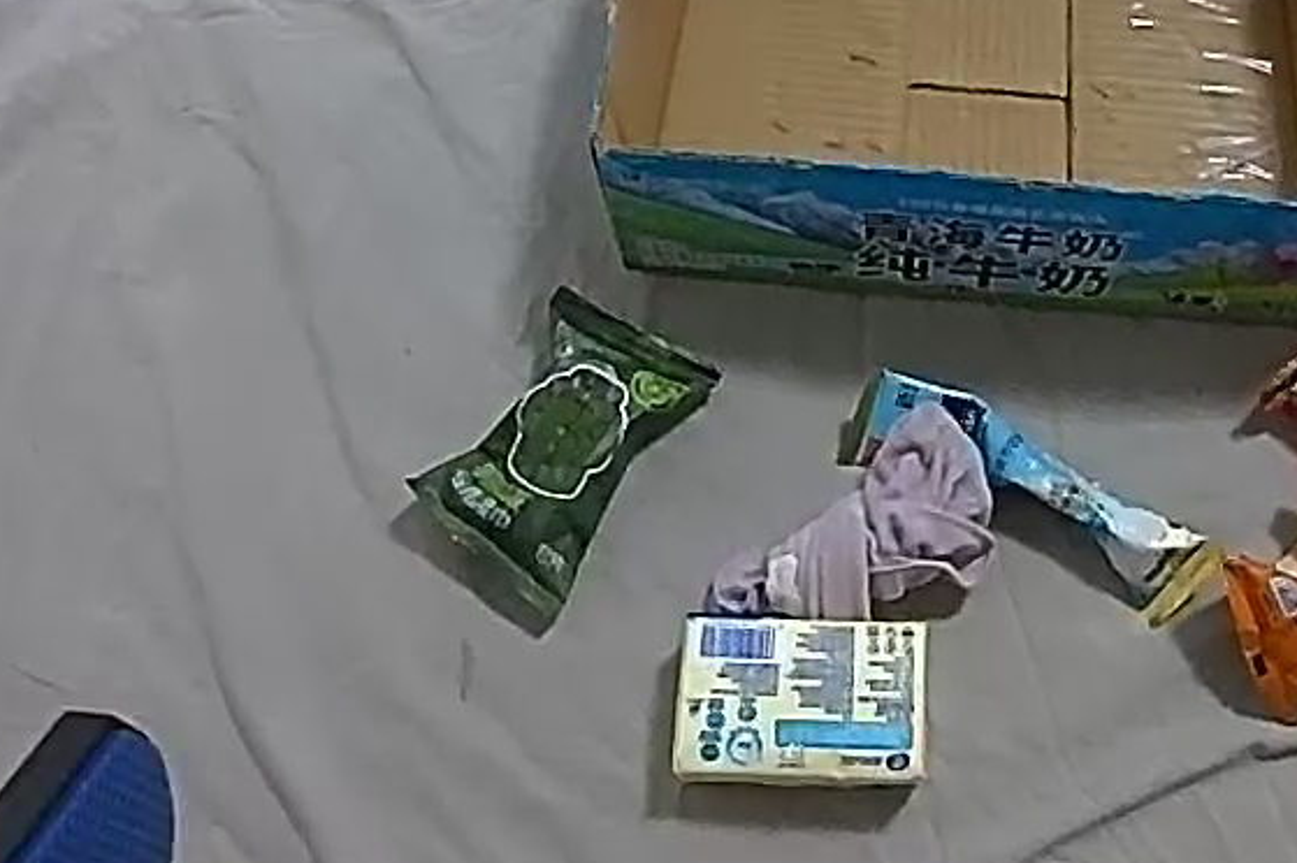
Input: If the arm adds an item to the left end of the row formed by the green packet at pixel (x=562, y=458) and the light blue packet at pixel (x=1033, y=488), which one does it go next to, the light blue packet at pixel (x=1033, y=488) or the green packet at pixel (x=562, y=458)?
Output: the green packet
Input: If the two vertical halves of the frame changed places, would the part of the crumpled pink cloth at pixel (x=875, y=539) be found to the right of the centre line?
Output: no
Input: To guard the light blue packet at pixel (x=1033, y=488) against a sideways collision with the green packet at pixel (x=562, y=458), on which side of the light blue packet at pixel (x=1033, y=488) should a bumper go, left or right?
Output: left
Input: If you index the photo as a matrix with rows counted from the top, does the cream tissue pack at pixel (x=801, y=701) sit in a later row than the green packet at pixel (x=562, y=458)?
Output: yes
